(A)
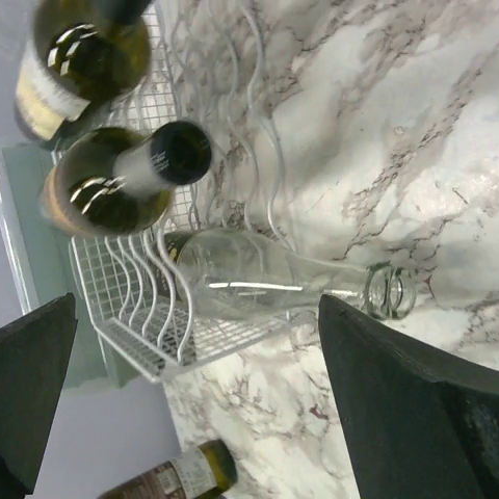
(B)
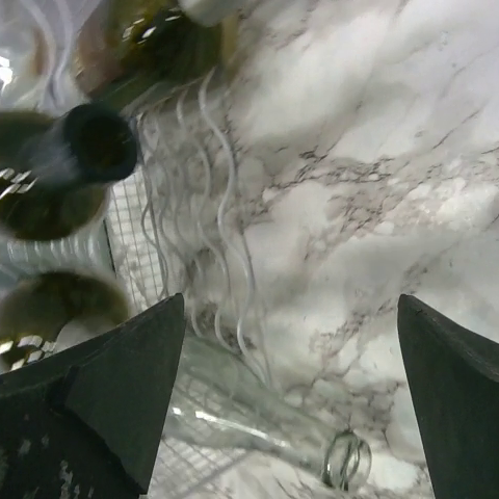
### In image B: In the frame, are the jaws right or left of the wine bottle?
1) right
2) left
1

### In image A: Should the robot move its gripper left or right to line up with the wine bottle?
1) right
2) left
2

